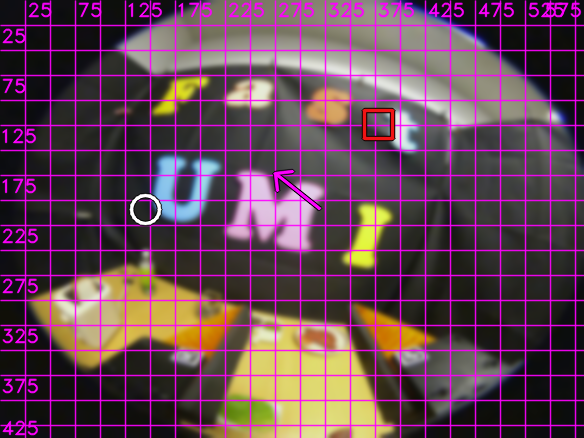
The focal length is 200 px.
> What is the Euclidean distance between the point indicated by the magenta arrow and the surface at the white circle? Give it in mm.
about 656 mm
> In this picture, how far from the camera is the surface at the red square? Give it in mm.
about 757 mm
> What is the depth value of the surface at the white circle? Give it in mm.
about 769 mm
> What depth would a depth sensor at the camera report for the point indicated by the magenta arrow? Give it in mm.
about 760 mm
